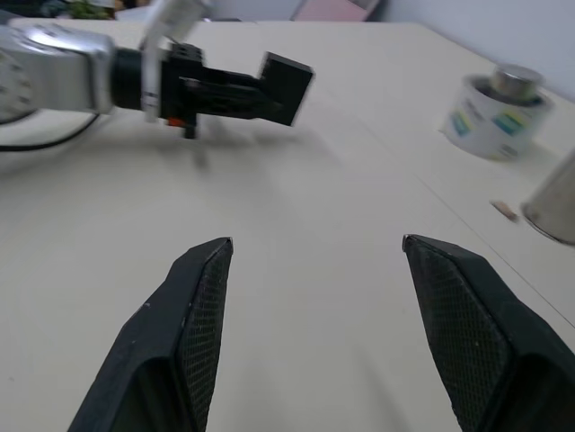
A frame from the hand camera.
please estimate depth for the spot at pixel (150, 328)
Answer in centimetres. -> 6.3
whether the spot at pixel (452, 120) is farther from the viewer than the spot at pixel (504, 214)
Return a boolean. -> True
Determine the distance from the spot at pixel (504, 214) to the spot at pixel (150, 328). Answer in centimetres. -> 35.9
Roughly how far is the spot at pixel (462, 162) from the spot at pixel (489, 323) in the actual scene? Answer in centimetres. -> 37.7
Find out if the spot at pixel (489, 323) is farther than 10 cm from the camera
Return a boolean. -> False
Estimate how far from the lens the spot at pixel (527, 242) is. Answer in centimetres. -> 31.0
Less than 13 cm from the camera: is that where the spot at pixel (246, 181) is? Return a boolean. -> False
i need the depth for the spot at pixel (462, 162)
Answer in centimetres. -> 39.3
